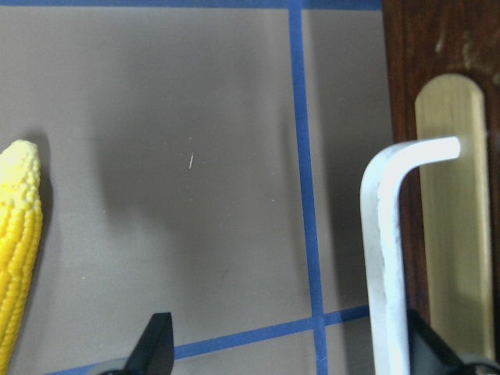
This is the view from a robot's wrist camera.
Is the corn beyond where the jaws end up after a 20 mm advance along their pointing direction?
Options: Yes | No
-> Yes
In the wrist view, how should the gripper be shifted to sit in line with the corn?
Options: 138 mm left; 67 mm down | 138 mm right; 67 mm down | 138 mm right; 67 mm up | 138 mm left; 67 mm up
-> 138 mm left; 67 mm up
